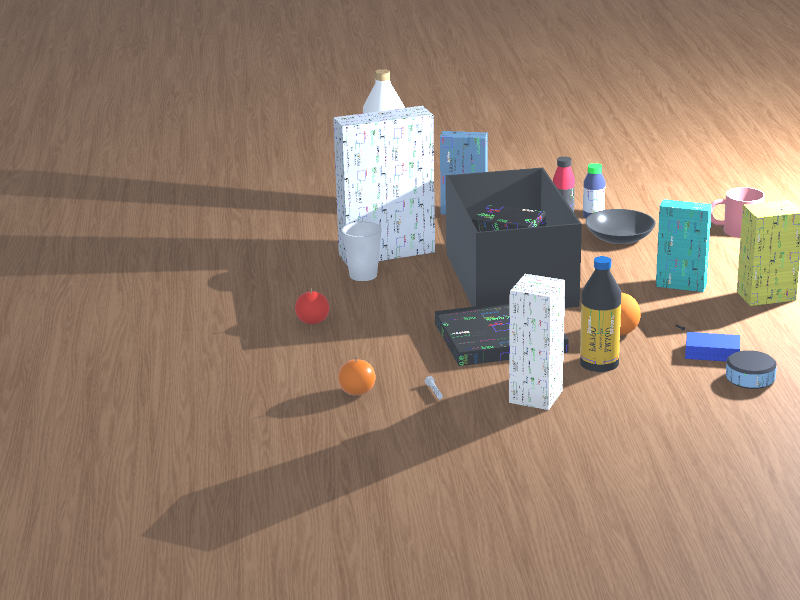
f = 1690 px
Query: Along the viewing direction, how far away is the can at (751,369)? Roughly is fine.
Result: 2.9 meters
Query: depth from camera for the surface at (457,234)
Roughly is fine.
Result: 3.3 meters
Query: Need depth of the bottle at (600,319) from the camera. Roughly is fine.
Result: 2.9 meters
